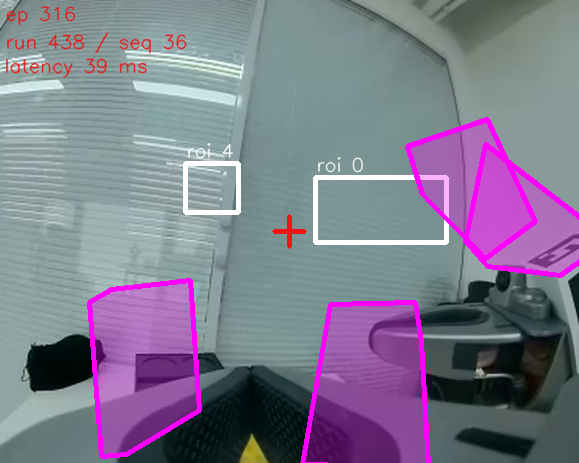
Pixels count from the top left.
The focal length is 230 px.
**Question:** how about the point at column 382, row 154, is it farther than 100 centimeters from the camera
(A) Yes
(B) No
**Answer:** (B) No

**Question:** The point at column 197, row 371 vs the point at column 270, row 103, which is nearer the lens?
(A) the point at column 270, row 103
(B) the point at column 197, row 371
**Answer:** (B) the point at column 197, row 371

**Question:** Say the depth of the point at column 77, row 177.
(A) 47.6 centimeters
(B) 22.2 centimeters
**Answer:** (A) 47.6 centimeters

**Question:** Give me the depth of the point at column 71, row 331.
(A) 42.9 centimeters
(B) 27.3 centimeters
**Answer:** (A) 42.9 centimeters

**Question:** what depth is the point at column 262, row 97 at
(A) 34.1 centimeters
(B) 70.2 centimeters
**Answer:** (B) 70.2 centimeters

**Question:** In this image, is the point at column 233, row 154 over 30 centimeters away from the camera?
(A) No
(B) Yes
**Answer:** (B) Yes

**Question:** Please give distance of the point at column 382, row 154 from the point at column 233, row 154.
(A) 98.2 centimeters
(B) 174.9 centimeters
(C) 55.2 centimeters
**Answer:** (C) 55.2 centimeters

